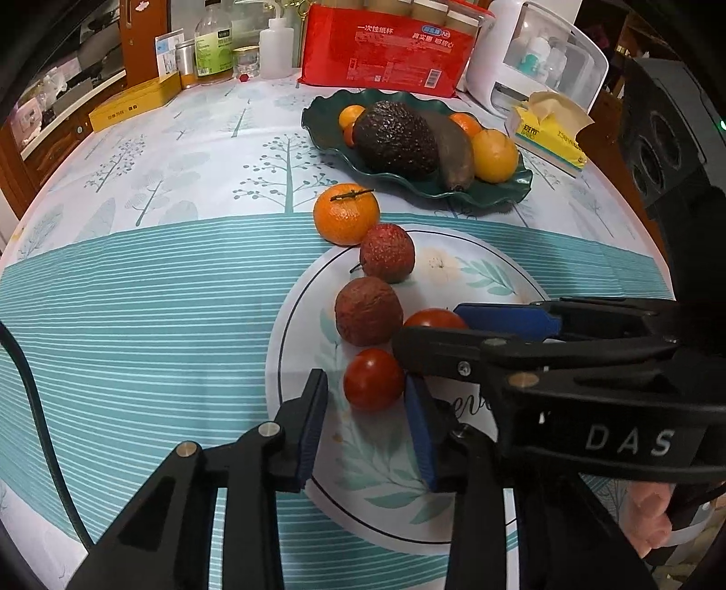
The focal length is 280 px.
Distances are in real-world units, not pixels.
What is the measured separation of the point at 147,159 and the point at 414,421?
0.342 meters

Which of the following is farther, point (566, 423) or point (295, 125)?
point (295, 125)

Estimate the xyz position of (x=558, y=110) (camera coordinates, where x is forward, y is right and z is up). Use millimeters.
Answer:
(272, 313, 313)

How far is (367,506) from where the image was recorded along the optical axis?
103 millimetres

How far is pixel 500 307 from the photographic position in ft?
0.419

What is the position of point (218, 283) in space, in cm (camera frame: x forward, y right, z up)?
(14.7, -8.3, 1.4)

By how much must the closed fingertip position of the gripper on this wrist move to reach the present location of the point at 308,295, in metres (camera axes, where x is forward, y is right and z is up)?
(0.021, -0.029, 0.041)

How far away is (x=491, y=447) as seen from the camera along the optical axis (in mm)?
67

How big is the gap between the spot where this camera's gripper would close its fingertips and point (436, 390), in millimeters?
40

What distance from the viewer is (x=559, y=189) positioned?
0.939 feet

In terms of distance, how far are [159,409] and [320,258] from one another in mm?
126

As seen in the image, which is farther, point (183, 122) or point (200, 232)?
point (183, 122)

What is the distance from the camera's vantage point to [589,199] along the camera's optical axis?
30.3 centimetres

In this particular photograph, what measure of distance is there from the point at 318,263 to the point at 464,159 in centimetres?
14.3

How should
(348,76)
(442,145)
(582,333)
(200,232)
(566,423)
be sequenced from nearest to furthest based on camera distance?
1. (566,423)
2. (582,333)
3. (200,232)
4. (442,145)
5. (348,76)

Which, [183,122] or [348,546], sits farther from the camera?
[183,122]

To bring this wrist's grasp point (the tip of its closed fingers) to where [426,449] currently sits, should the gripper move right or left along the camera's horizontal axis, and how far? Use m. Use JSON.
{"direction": "right", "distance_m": 0.020}

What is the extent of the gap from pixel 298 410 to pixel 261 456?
0.026 metres

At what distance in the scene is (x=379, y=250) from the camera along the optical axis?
144 millimetres

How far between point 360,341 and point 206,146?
25.7 centimetres

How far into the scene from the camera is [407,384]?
4.42 inches

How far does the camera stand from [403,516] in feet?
0.334

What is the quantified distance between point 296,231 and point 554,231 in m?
0.247

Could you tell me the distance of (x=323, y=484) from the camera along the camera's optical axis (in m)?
0.106

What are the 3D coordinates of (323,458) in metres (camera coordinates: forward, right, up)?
(0.112, -0.017, -0.068)

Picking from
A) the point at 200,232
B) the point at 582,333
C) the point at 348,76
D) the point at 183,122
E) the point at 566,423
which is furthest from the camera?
the point at 348,76

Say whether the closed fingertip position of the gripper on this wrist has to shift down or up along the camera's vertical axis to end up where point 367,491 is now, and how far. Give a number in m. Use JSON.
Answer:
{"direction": "down", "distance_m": 0.048}
